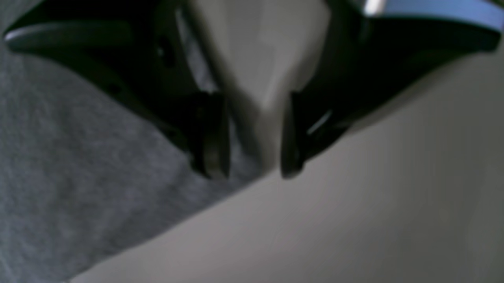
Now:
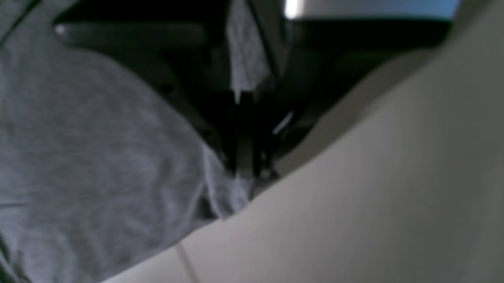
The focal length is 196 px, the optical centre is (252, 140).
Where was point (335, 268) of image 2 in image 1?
out of view
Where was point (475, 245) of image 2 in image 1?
out of view
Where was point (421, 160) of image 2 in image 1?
[341, 222]
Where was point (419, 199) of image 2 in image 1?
[337, 260]
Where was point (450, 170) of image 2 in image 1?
[368, 235]
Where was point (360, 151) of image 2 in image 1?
[288, 205]
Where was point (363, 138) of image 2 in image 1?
[292, 192]
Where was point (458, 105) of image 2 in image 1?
[380, 174]
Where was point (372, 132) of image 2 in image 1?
[300, 188]
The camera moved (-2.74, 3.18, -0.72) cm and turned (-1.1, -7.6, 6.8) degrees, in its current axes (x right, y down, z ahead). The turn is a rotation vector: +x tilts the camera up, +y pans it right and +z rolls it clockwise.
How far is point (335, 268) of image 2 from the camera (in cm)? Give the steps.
Match in image 1: out of view, so can't triangulate
Estimated depth ≈ 16.1 cm
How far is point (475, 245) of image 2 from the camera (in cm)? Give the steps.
Match in image 1: out of view, so can't triangulate
Estimated depth ≈ 14.4 cm
